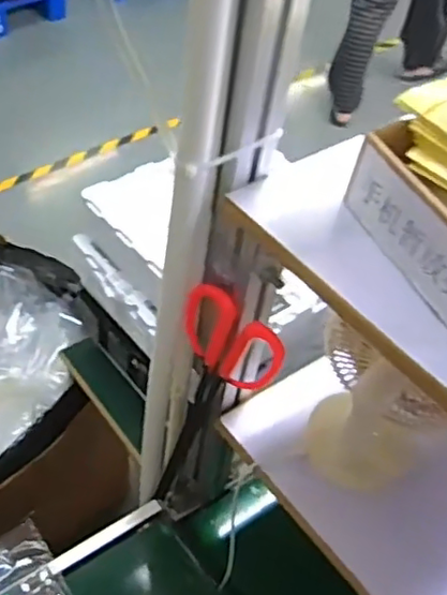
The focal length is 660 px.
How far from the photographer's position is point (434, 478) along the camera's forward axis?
0.656 meters

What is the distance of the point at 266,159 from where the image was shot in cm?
53.5

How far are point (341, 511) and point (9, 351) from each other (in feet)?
2.491

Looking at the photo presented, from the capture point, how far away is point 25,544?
71.7 cm

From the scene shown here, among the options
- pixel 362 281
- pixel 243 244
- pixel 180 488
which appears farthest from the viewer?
pixel 180 488

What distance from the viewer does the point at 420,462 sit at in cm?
66.3

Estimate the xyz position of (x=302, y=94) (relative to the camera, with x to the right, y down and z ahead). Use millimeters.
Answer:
(299, -797, 2806)

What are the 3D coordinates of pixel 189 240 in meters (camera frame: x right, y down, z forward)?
(-0.030, -0.044, 0.547)

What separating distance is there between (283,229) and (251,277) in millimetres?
63

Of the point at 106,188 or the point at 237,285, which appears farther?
the point at 106,188

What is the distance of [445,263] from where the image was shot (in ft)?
1.486

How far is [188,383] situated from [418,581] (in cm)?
29.5

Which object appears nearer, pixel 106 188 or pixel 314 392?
pixel 314 392

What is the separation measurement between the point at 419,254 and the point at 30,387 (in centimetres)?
83.0

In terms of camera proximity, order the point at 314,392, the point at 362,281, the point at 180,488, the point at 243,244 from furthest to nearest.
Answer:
the point at 180,488, the point at 314,392, the point at 243,244, the point at 362,281

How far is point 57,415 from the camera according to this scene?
1038mm

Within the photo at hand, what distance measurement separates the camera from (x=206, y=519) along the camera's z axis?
0.860 meters

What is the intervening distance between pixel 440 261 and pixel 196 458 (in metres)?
0.469

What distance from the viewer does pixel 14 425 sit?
112.2 cm

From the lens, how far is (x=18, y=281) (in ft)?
4.244

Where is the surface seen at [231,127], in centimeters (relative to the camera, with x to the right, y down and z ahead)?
(0.3, -12.2, 50.0)

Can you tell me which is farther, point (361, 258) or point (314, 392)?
point (314, 392)

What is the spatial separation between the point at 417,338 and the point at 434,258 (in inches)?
2.14
